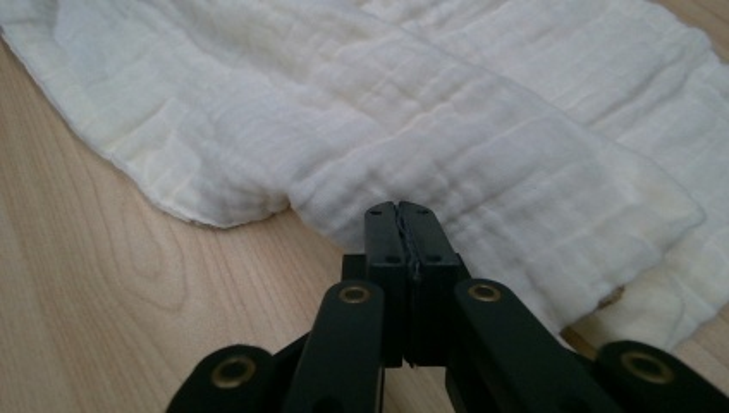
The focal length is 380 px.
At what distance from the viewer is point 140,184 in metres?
0.13

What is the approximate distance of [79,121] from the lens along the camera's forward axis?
14.4 cm

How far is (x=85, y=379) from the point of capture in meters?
0.11

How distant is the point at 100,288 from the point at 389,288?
0.10 metres

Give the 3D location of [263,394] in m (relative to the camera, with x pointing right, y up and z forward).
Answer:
(-0.014, -0.027, 0.052)

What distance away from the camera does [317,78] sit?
0.451 feet

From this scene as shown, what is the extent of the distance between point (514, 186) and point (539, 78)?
0.223 feet

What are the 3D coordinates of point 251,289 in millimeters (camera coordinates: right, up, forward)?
(-35, -26, 116)

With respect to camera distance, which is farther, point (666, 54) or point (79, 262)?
point (666, 54)

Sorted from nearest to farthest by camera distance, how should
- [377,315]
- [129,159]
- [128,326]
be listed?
1. [377,315]
2. [128,326]
3. [129,159]

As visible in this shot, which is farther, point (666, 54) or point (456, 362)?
point (666, 54)

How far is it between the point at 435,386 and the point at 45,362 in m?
0.12

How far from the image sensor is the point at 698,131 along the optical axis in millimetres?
132

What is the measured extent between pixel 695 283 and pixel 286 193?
11.6 cm

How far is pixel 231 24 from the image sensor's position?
5.94 inches

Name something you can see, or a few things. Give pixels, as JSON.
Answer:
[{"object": "cloth", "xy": [447, 110]}]

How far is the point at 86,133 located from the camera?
0.466ft

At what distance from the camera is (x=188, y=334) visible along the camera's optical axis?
0.11 m
